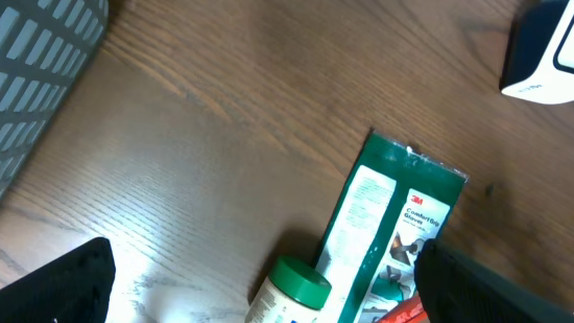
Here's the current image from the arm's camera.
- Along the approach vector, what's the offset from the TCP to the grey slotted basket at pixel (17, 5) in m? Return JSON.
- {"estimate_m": 0.129}
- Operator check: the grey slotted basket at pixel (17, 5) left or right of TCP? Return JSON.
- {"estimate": "left"}
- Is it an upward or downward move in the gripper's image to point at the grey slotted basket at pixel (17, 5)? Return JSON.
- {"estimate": "up"}
